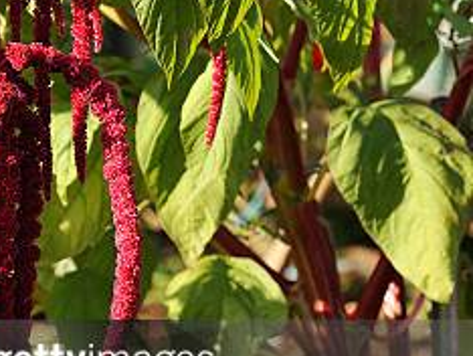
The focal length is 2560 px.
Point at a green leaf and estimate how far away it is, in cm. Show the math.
Pixel: (193, 162)
Edges: (184, 261), (229, 71)
Span in the image = √((229 − 184)² + (261 − 71)²) = 195 px
True span ≈ 14.7 cm
Depth = focal length × true span / span in the image = 2560 × 14.7 / 195 = 193.0 cm
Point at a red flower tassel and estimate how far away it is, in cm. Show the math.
Pixel: (217, 96)
Edges: (209, 146), (221, 49)
Span in the image = √((221 − 209)² + (146 − 49)²) = 98 px
True span ≈ 6.2 cm
Depth = focal length × true span / span in the image = 2560 × 6.2 / 98 = 162.0 cm
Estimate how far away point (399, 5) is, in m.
2.03
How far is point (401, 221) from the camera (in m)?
1.97
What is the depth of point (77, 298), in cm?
211.2
